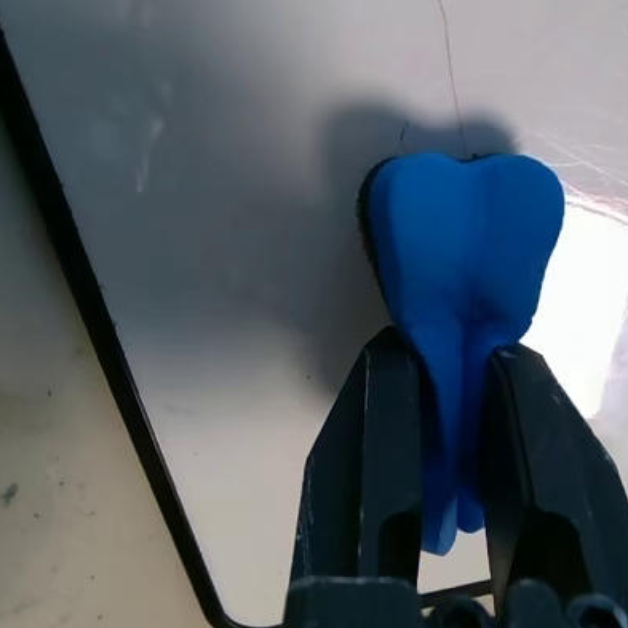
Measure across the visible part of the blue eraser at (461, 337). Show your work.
Real size ≈ 6.5 cm
Edges: (461, 162), (461, 529)
Apparent size = 529 - 162 = 367 px
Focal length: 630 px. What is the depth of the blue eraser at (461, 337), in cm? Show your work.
Depth = focal length * real size / apparent size = 630 * 6.5 / 367 = 11.2 cm
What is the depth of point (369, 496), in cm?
7.8
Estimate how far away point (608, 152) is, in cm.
13.2
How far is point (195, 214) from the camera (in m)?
0.120
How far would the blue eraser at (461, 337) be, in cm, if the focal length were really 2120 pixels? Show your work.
Depth = focal length * real size / apparent size = 2120 * 6.5 / 367 = 37.5 cm
